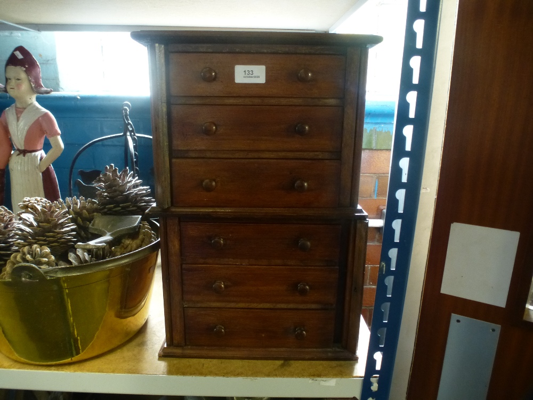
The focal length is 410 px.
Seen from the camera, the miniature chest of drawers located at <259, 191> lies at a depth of 22 in.
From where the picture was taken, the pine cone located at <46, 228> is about 22 in away.
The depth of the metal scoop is 24 in.
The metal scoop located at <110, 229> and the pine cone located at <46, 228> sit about 3 in from each other.
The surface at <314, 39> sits 20 in from the camera.
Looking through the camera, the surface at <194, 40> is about 20 in away.
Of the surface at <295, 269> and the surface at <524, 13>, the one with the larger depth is the surface at <295, 269>.
